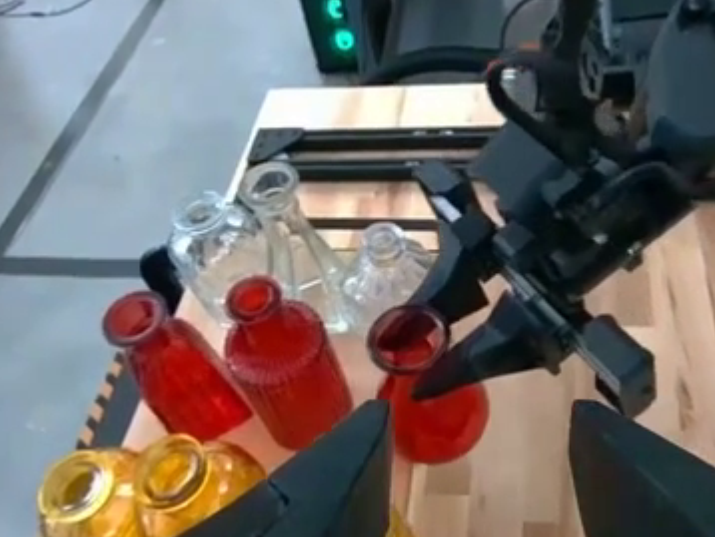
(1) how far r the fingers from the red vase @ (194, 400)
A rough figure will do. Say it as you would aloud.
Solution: Three hundred seventeen millimetres.
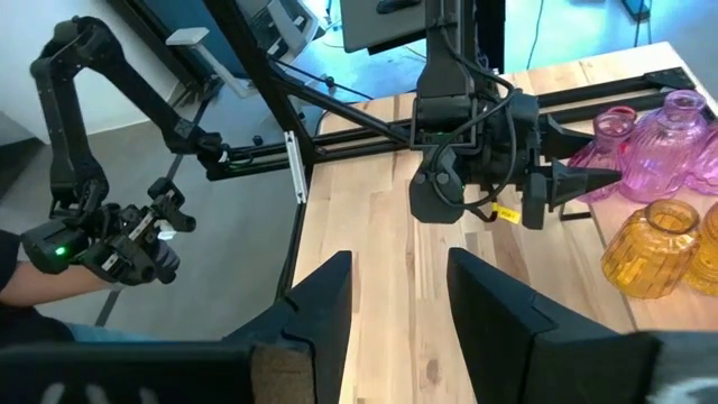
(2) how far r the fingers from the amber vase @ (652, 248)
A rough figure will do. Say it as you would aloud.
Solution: Three hundred sixteen millimetres.
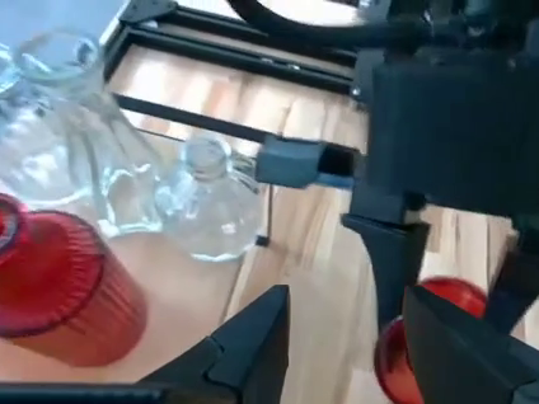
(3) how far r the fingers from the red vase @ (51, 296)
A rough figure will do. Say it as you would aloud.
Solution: One hundred twenty-nine millimetres.
